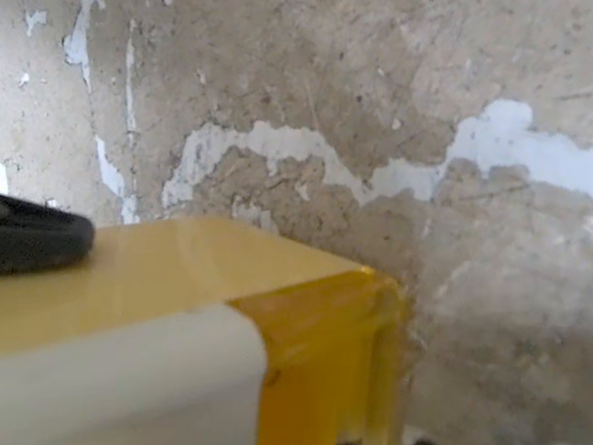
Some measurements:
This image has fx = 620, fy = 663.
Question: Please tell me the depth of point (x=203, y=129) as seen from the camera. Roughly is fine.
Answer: Looks like 15 centimeters.

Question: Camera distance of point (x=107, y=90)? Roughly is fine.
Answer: Looks like 19 centimeters.

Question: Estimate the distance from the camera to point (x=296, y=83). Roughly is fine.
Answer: Its depth is about 13 centimeters.

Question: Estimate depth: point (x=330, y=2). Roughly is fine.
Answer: It's about 12 centimeters away.

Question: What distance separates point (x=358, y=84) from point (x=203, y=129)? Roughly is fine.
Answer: ~5 centimeters

